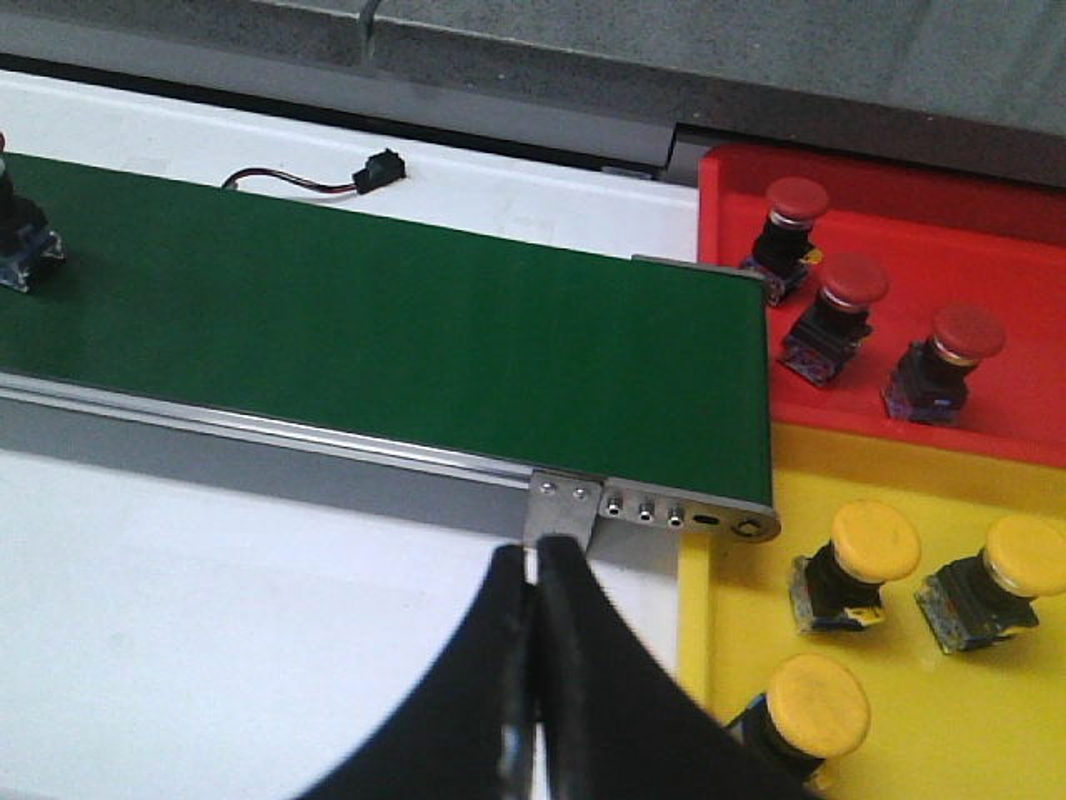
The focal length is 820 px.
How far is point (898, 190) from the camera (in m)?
0.59
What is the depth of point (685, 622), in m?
0.38
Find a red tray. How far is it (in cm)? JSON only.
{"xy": [953, 237], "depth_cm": 60.3}
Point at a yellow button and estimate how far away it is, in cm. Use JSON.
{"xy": [816, 700], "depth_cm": 30.7}
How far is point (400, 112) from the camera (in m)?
0.63
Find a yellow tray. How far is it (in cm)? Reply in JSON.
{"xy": [968, 724], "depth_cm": 38.1}
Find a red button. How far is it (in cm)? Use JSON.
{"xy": [797, 199], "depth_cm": 49.5}
